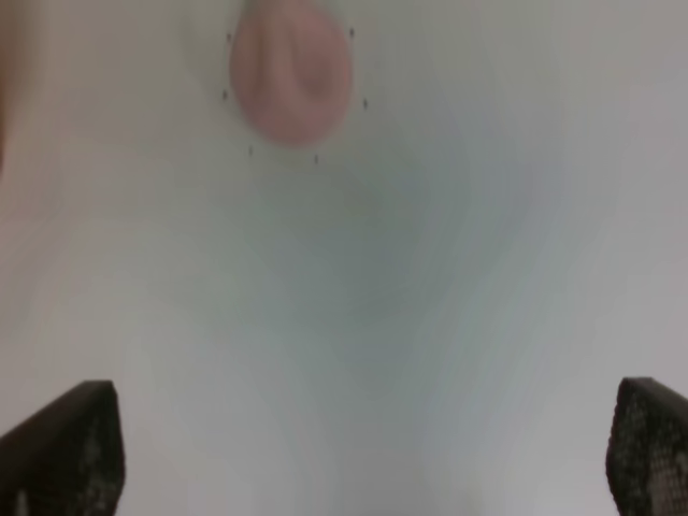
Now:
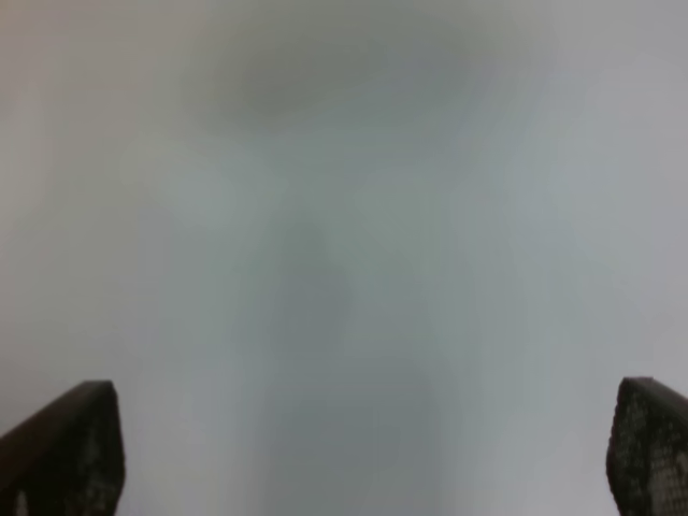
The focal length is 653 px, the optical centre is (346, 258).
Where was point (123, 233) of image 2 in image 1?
[160, 444]
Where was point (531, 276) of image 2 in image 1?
[547, 467]
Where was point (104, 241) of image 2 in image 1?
[144, 453]
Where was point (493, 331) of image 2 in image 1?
out of view
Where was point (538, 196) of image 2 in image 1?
[553, 387]
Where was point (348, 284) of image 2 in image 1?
[374, 482]
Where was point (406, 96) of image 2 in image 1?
[421, 291]
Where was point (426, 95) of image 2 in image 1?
[440, 289]
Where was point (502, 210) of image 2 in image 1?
[518, 403]
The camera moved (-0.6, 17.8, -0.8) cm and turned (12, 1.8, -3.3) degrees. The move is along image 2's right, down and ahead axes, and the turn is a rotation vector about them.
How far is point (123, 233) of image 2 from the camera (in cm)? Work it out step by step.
Same point in image 1: (160, 444)
Lens distortion: small
Without the rotation = (160, 444) rotated by (-12, -1.8, 3.3) degrees = (105, 593)
Shift in y = 593 − 233 = 360 px
Pixels from centre = 593 − 258 = 335 px
Depth = (focal length × move down − pixels from centre × move ahead) ÷ shift = (653 × 17.8 − 335 × (-0.8)) ÷ 360 = (11623.4 − (-268)) ÷ 360 = 11891.4 ÷ 360 = 33.0 cm
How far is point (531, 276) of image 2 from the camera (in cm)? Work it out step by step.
Same point in image 1: (547, 467)
Lens distortion: small
Without the rotation = (547, 467) rotated by (-12, -1.8, 3.3) degrees = (526, 640)
Shift in y = 640 − 276 = 364 px
Pixels from centre = 640 − 258 = 382 px
Depth = (focal length × move down − pixels from centre × move ahead) ÷ shift = (653 × 17.8 − 382 × (-0.8)) ÷ 364 = (11623.4 − (-305.6)) ÷ 364 = 11929 ÷ 364 = 32.8 cm
